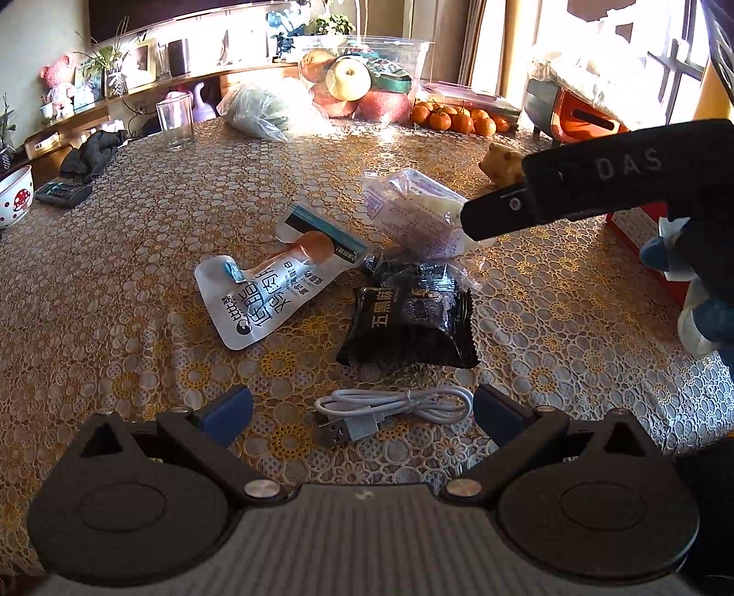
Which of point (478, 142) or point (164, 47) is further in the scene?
point (164, 47)

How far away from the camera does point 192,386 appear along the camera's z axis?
16.8 centimetres

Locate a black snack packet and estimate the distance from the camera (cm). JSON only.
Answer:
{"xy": [408, 328], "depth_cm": 16.6}

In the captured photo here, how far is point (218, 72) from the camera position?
3.960ft

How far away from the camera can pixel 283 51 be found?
1427 mm

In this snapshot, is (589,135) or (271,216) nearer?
(271,216)

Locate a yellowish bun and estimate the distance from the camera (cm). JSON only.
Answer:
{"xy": [413, 213], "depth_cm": 20.8}

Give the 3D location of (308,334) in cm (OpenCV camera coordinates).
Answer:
(-3.2, 1.7, 19.8)

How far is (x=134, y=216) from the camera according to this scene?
0.958ft

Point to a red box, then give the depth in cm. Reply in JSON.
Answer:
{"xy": [642, 234], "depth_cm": 27.2}

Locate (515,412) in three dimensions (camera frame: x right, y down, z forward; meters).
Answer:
(0.049, 0.034, 0.098)

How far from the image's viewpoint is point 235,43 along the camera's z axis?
133.8 centimetres

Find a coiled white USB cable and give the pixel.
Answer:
[395, 408]

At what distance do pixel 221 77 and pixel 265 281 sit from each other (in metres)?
1.58

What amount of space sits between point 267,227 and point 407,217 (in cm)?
12.7

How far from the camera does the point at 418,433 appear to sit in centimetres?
15.8

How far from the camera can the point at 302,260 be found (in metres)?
0.22

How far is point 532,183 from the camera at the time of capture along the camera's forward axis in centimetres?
8.2

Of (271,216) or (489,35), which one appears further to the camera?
(489,35)

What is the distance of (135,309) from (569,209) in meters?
0.25

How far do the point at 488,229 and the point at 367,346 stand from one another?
81mm
